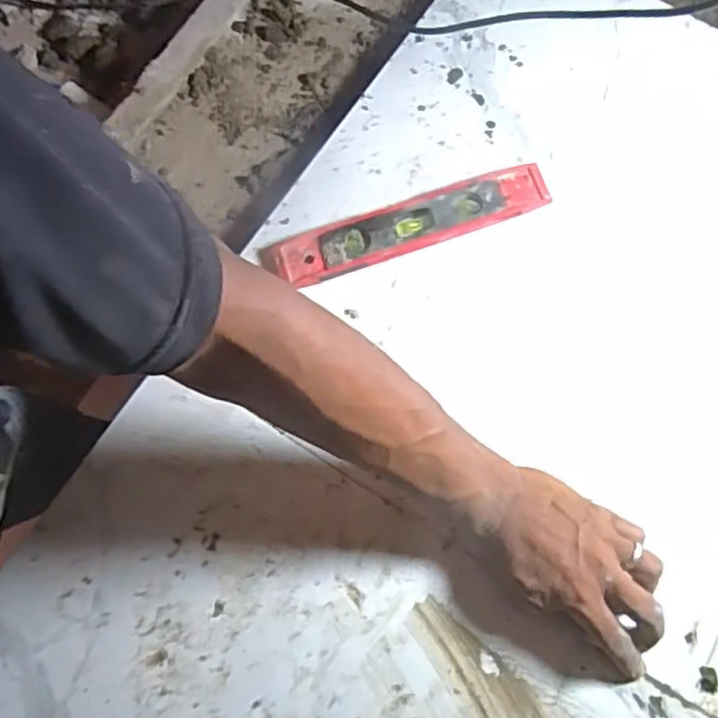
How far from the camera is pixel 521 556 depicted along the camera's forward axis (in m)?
0.437

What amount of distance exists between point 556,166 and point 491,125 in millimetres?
66

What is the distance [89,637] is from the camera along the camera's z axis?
0.501 meters

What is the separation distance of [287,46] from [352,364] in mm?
400

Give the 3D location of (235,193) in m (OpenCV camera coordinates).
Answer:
(-0.105, -0.146, 0.587)

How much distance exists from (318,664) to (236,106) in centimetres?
46.0

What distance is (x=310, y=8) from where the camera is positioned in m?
0.605

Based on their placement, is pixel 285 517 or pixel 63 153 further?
pixel 285 517

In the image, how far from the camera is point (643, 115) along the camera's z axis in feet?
1.736

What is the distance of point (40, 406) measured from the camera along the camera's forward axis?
0.665 metres

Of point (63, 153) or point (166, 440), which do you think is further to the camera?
point (166, 440)

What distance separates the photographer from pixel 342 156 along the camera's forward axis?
55.2 centimetres

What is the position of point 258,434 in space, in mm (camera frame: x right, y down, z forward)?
(-71, 54, 511)

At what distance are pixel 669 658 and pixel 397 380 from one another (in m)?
0.279

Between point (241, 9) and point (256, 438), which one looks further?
point (241, 9)

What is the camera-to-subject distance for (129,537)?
0.510 metres

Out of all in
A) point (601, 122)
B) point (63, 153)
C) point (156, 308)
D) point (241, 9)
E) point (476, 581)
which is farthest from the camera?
point (241, 9)

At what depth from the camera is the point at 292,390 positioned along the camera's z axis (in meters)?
0.330

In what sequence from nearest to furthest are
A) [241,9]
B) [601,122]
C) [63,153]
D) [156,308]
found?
[63,153]
[156,308]
[601,122]
[241,9]

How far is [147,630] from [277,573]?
93 mm

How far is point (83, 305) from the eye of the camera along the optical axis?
0.824 feet

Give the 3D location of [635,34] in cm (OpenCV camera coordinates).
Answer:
(24.4, -28.8, 53.9)

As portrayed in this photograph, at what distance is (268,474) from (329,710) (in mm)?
161
